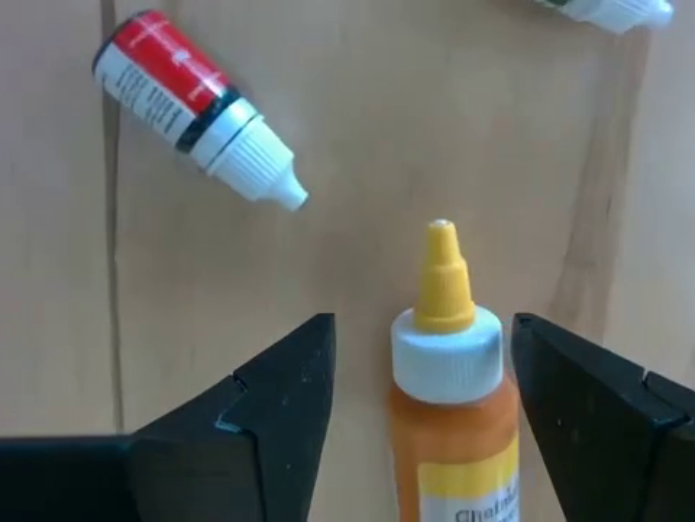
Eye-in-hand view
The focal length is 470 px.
Measure how far the red bottle near column 190, row 94 sits above or below the gripper's centerline in the wrist view.

up by 5.4 cm

Left/right offset of the red bottle near column 190, row 94 with respect to the end effector?

left by 5.0 cm

What's the left-right and up-down distance between where the gripper is pointing and the orange bottle near column 446, row 392?

right by 0.2 cm, then down by 0.8 cm

